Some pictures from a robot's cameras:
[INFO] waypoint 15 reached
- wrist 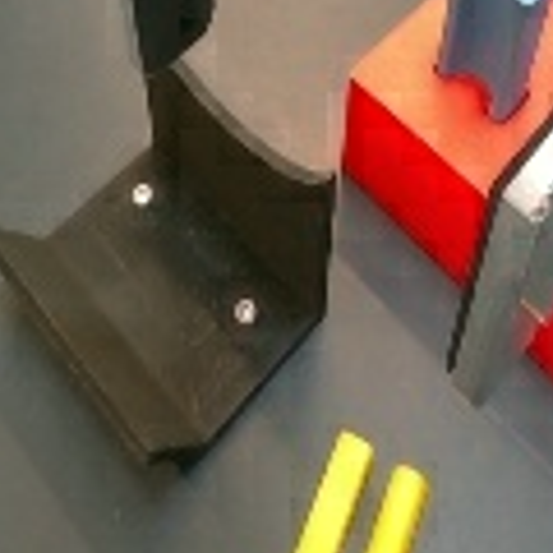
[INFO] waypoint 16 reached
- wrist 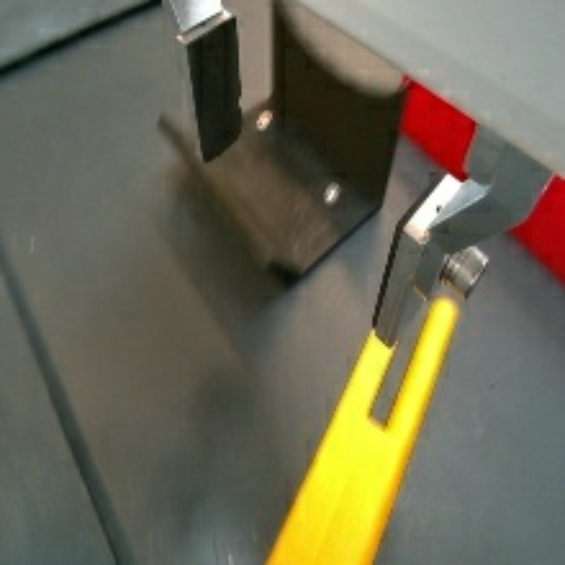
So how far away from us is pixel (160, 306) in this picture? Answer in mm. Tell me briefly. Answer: About 247 millimeters from the camera.
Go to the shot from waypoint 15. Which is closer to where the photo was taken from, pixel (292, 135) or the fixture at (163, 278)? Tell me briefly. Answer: It's the fixture at (163, 278).
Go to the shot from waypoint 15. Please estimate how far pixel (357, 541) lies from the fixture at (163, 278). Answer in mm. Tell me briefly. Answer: About 130 millimeters, straight-line.
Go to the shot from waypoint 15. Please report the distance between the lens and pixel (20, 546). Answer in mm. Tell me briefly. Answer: Estimated at 292 millimeters.
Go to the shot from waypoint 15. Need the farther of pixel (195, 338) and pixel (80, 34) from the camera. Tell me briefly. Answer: It's pixel (80, 34).
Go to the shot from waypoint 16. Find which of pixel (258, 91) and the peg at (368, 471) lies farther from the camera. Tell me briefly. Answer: It would be pixel (258, 91).
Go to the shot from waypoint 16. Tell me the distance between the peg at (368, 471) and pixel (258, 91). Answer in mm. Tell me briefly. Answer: Approximately 254 millimeters.
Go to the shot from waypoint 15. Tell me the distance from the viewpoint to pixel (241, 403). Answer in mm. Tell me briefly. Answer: The camera is 317 millimeters from pixel (241, 403).
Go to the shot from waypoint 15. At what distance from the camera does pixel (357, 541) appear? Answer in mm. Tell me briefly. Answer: Looks like 294 millimeters.
